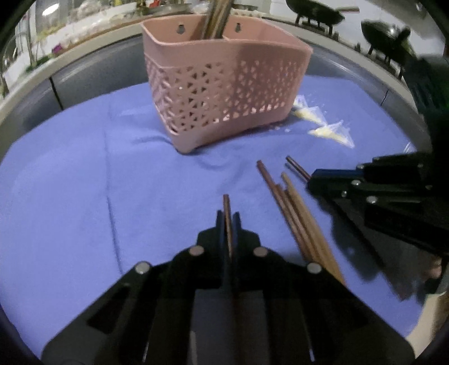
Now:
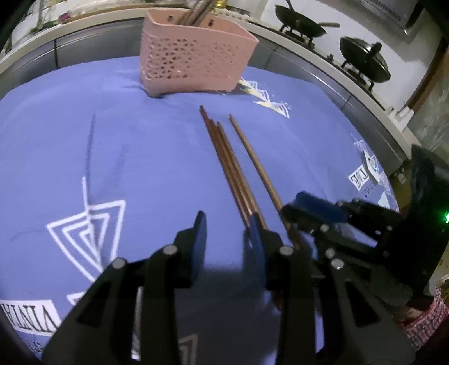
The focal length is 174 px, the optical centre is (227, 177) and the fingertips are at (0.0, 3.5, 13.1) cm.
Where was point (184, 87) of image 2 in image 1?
[227, 132]
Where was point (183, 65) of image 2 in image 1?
[221, 103]
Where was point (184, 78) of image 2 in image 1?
[226, 120]
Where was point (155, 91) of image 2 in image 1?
[187, 147]
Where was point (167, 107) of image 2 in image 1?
[212, 173]
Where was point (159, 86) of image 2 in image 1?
[192, 140]
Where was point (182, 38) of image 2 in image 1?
[213, 62]
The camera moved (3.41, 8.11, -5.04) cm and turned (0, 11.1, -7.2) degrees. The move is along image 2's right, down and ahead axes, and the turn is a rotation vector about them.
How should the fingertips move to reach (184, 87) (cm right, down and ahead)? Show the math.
In image 1: (227, 132)
Lens distortion: too large to triangulate
Depth by eye ≈ 21.9 cm
Right of the camera ≈ -6.1 cm
Down from the camera ≈ -12.9 cm
Offset = (right, down, depth) - fingertips = (-6.1, -12.9, 21.9) - (0.0, 3.5, 13.1) = (-6.1, -16.4, 8.8) cm
If I closed now, would that point be between the fingertips? no
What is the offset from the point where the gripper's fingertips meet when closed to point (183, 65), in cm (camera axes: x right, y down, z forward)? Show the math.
In image 1: (221, 103)
Lens distortion: too large to triangulate
Depth by eye ≈ 18.5 cm
Right of the camera ≈ -5.7 cm
Down from the camera ≈ -14.5 cm
Offset = (right, down, depth) - fingertips = (-5.7, -14.5, 18.5) - (0.0, 3.5, 13.1) = (-5.7, -18.0, 5.4) cm
If I closed now, would that point be between the fingertips? no
